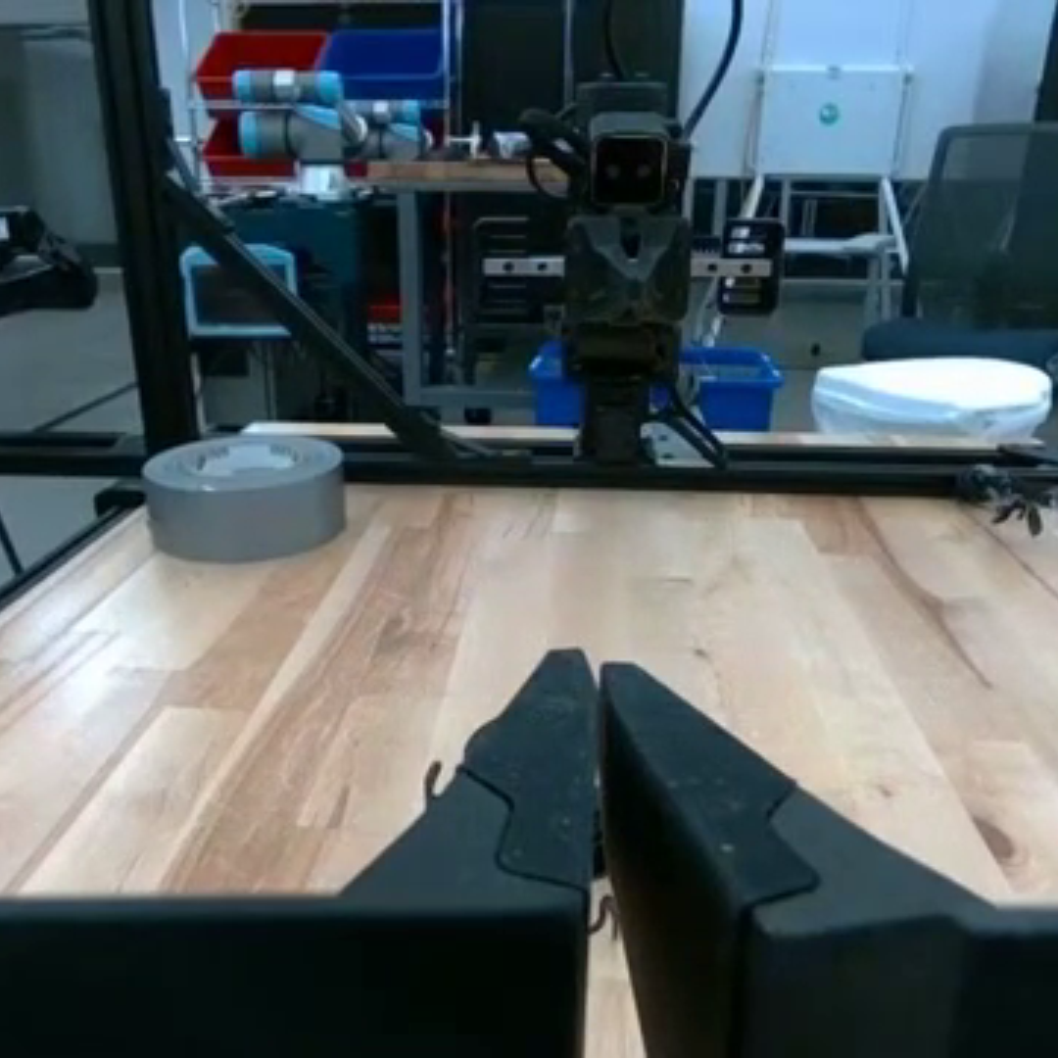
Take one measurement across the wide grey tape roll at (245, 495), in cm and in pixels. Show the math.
Real span ~ 12.7 cm
Edges: (149, 504), (342, 495)
Apparent span = sqrt((342 - 149)**2 + (504 - 495)**2) = 193 px
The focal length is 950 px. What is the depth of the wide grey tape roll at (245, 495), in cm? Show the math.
Depth = focal length * real span / apparent span = 950 * 12.7 / 193 = 62.5 cm
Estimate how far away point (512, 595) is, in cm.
57.2
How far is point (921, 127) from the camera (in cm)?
461.5
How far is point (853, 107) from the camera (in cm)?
461.8
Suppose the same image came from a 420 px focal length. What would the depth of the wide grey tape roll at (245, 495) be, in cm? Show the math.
Depth = focal length * real span / apparent span = 420 * 12.7 / 193 = 27.6 cm
